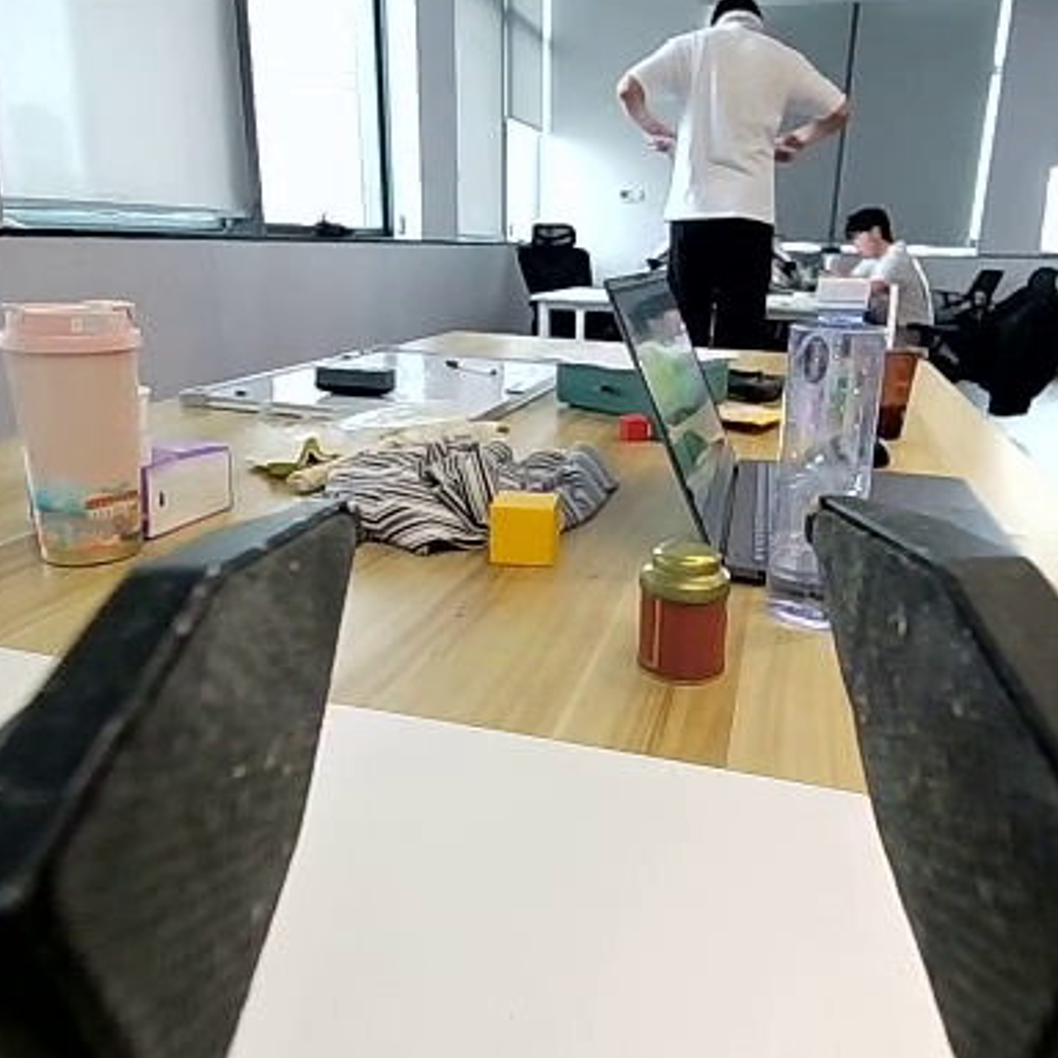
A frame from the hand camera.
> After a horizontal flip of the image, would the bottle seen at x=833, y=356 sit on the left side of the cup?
yes
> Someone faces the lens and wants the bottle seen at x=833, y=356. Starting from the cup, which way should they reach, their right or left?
left
